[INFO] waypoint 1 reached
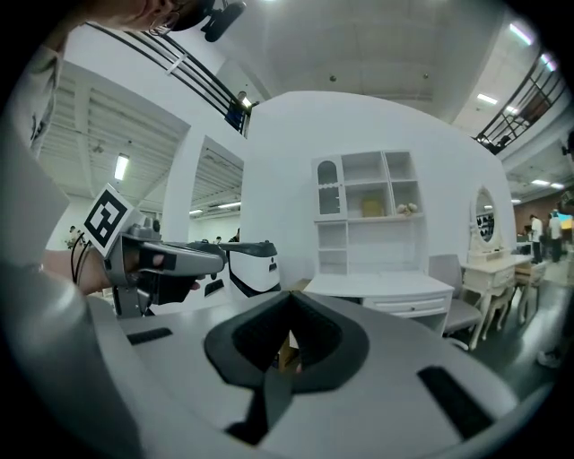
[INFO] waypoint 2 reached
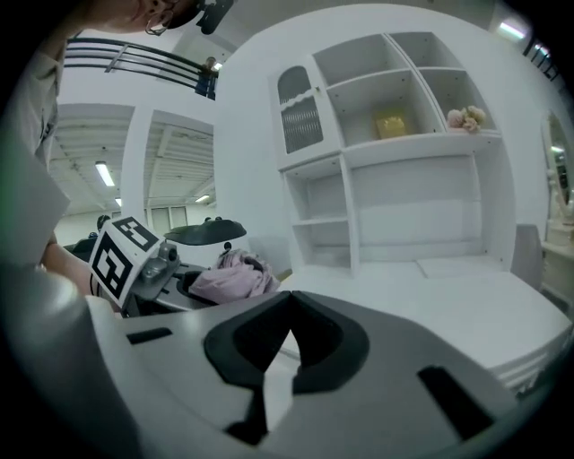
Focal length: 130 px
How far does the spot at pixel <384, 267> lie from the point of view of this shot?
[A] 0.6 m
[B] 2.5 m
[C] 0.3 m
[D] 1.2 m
A
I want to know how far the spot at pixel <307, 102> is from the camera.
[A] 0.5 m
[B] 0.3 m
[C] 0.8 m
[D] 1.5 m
A
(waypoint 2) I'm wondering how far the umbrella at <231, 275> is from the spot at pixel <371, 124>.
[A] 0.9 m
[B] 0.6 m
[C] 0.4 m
A
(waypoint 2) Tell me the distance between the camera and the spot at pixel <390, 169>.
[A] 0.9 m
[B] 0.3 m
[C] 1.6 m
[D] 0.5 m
D
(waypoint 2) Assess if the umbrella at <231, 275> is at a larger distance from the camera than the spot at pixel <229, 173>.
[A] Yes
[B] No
B
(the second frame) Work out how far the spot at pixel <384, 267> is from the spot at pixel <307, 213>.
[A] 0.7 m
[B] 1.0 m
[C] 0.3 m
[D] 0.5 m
D
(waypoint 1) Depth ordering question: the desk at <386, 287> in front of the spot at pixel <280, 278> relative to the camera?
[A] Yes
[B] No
A
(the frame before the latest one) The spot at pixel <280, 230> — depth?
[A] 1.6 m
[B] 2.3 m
A
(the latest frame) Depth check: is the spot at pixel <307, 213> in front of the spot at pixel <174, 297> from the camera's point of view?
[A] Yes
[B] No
B
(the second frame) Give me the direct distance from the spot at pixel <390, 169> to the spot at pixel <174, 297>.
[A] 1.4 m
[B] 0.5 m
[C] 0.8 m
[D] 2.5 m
C
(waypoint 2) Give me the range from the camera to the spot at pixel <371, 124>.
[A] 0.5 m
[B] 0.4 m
A
